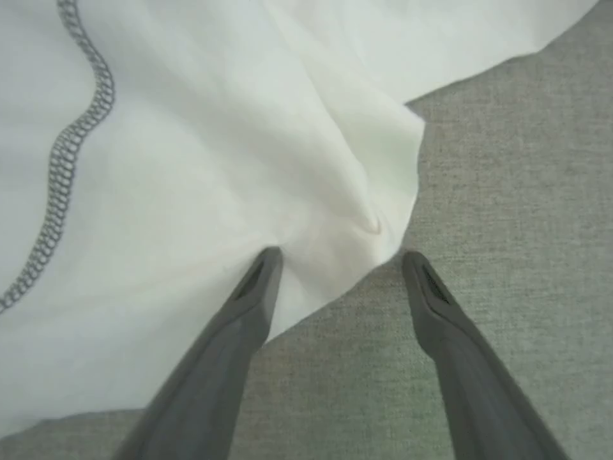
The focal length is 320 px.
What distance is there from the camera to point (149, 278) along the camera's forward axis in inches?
4.04

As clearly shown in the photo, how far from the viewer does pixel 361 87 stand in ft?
0.315

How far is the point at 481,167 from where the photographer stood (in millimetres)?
100

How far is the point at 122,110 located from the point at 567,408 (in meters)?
0.176

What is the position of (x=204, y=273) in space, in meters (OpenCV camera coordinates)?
(-0.032, 0.014, 0.102)

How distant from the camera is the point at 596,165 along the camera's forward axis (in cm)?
10.0

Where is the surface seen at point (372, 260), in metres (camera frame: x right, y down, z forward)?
(0.021, 0.010, 0.097)

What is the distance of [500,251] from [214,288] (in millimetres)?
93

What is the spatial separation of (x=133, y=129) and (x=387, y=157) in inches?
3.16

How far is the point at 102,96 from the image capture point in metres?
0.102

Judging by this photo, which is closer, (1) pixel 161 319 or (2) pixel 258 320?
(2) pixel 258 320

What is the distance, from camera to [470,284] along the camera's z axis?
9.9cm

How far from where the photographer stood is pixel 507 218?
0.326 ft

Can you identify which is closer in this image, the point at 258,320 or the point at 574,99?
the point at 258,320

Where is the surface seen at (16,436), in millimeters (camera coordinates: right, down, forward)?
(-94, 67, 103)

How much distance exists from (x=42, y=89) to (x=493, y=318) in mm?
161

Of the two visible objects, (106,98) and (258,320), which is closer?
(258,320)

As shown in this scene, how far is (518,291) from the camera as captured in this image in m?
0.099

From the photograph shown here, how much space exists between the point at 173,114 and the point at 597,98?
14.5 centimetres

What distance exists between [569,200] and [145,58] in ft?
0.467

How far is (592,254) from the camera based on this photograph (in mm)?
99
